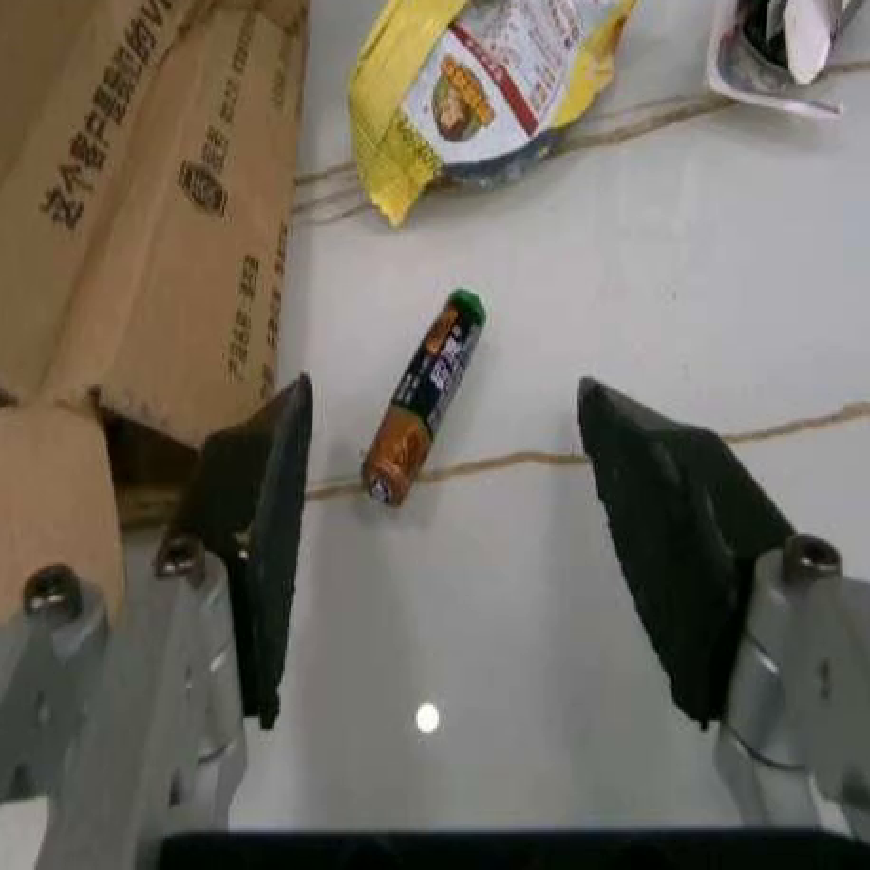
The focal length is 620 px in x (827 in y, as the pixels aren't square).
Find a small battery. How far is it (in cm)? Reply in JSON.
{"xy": [422, 399], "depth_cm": 13.0}
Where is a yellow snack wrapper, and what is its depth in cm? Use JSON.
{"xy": [511, 54], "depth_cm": 16.6}
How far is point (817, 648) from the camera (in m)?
0.071
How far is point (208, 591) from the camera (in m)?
0.081
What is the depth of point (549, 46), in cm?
17.7
